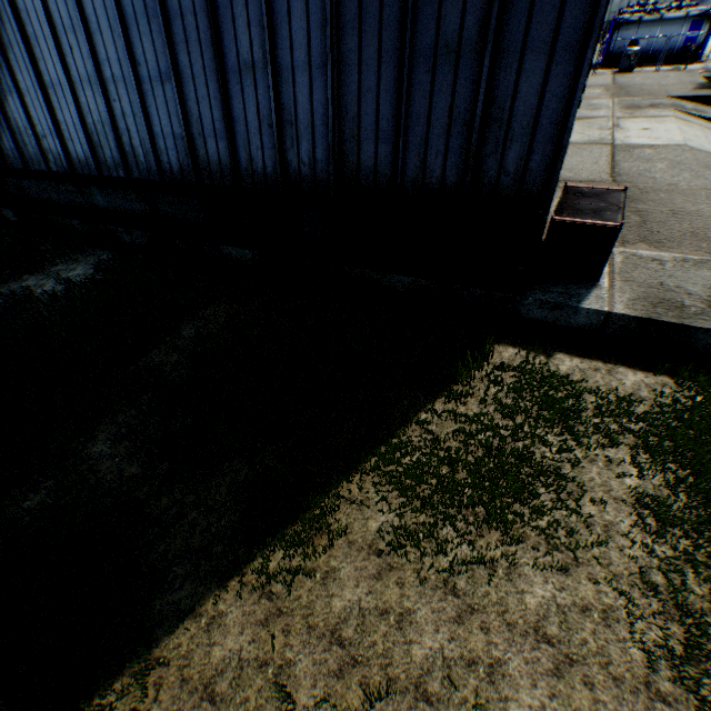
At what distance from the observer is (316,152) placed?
25.6 feet

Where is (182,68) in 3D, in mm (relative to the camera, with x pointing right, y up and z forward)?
(-4051, 6734, 8336)

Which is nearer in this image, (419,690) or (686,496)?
(419,690)

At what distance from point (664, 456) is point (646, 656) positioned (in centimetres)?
270

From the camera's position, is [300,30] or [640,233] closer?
[300,30]

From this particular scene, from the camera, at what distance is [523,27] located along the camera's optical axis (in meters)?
5.40

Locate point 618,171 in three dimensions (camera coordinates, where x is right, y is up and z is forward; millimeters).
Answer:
(8488, 5940, 11484)

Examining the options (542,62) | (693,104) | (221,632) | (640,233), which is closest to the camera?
(221,632)

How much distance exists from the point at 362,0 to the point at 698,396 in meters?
8.75

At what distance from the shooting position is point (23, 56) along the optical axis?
34.6 feet

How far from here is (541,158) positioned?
237 inches

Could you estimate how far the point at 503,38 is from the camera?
555 centimetres

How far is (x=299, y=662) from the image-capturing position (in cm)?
387

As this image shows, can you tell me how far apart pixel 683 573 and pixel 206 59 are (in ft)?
40.0

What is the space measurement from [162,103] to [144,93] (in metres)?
0.63

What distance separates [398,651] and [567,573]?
217 cm

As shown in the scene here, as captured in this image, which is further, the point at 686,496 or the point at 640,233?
the point at 640,233

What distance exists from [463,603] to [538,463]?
2192 mm

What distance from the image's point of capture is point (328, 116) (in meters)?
7.32

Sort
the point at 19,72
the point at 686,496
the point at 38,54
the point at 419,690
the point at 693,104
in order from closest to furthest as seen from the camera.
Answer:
the point at 419,690 → the point at 686,496 → the point at 38,54 → the point at 19,72 → the point at 693,104

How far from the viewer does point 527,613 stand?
3988mm

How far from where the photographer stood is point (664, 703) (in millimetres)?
3391

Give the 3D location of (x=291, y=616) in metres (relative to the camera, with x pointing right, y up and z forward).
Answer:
(-0.75, -3.07, 4.18)
